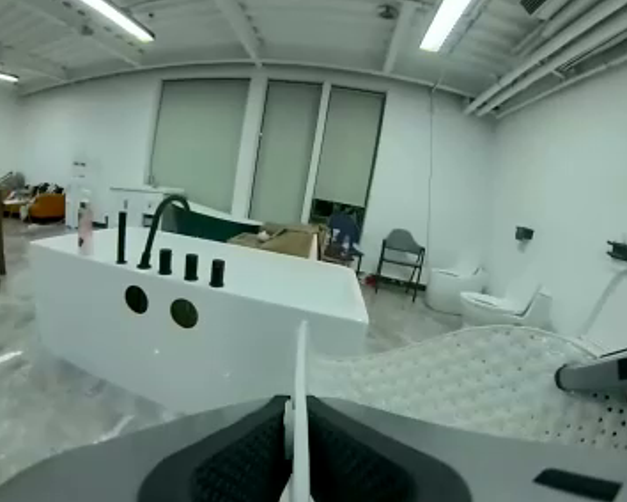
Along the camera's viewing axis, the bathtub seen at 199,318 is 0.82 m out.
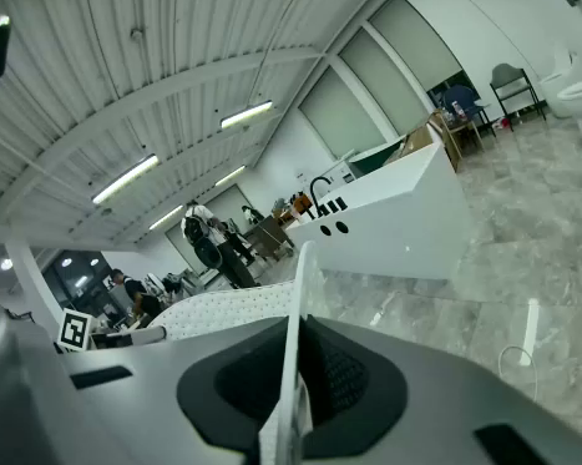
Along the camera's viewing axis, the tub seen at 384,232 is 1.00 m out.
